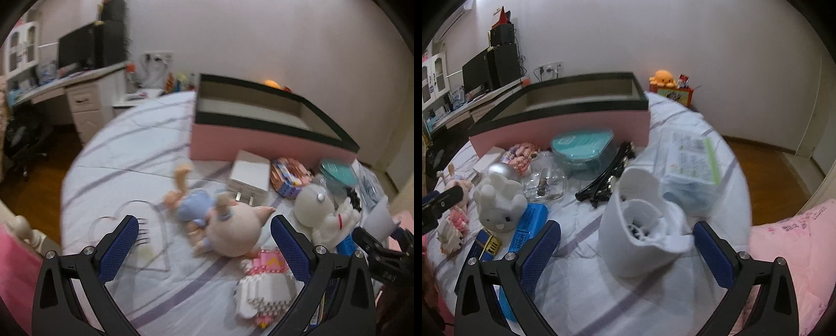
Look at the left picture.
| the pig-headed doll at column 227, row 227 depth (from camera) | 9.1 cm. |
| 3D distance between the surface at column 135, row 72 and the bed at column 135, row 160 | 128.1 cm. |
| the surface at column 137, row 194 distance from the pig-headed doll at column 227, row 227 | 8.8 cm. |
